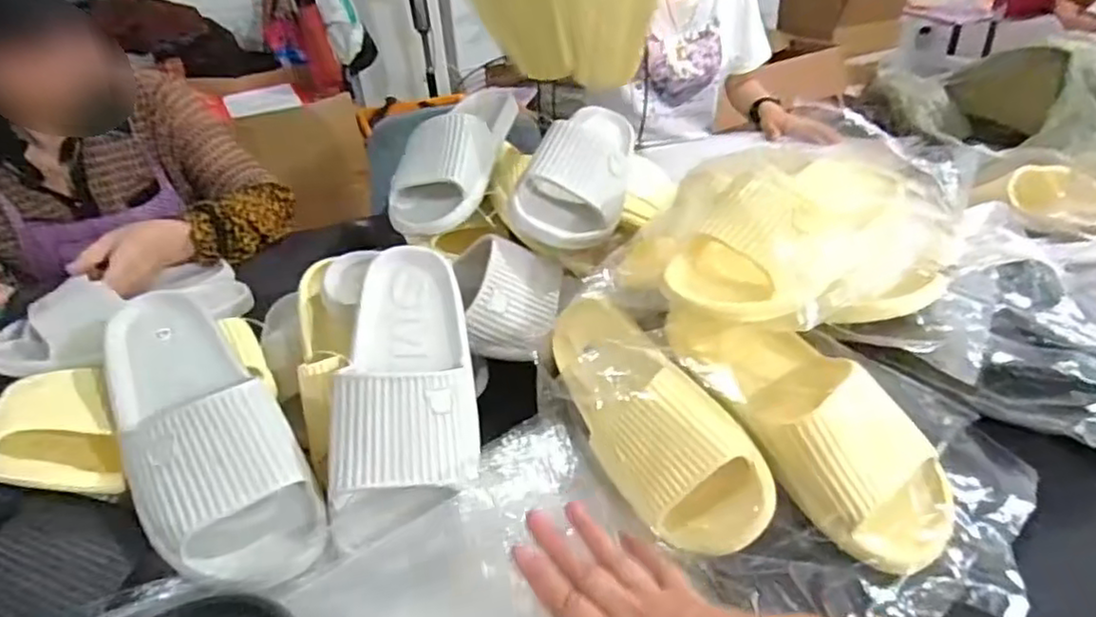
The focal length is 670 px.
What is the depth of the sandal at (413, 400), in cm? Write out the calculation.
Endpoints: (400, 246), (400, 526)
Physical span ≈ 22.3 cm
Span in the image = 526 - 246 = 280 px
Depth = focal length * physical span / span in the image = 670 * 22.3 / 280 = 53.4 cm
